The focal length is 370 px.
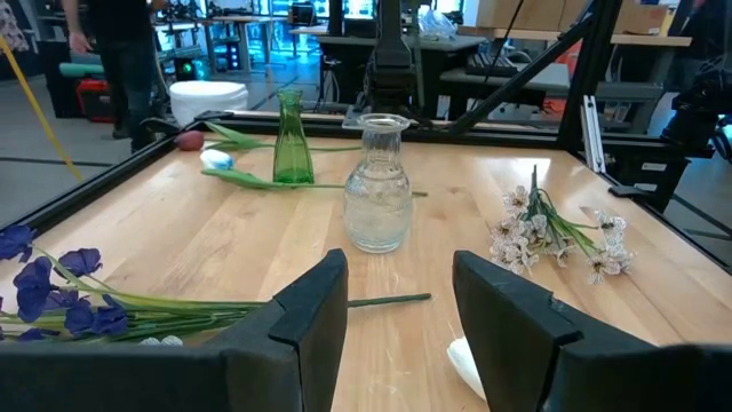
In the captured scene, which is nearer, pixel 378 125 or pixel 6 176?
pixel 378 125

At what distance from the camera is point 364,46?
47.11 inches

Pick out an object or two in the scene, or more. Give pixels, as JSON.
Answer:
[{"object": "green glass vase", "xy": [292, 141]}, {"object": "clear glass vase", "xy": [378, 184]}]

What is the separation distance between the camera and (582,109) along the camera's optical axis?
69.2cm

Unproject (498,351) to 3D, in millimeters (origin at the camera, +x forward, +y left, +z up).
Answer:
(79, -28, -31)

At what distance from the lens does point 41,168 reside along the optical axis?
8.801ft

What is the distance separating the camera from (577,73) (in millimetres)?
685

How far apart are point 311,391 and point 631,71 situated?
11.678 feet

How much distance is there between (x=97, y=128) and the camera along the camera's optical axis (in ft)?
11.646

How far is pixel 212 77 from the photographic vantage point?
481.9 cm

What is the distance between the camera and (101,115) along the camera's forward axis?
3.687 meters

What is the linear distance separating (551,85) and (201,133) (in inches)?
35.52

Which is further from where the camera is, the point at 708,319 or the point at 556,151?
the point at 556,151

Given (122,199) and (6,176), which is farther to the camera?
(6,176)

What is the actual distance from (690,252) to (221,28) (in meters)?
5.607

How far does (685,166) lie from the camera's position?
743mm

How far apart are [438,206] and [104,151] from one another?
11.370 feet

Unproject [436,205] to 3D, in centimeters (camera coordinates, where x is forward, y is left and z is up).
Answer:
(49.8, -9.0, 0.6)
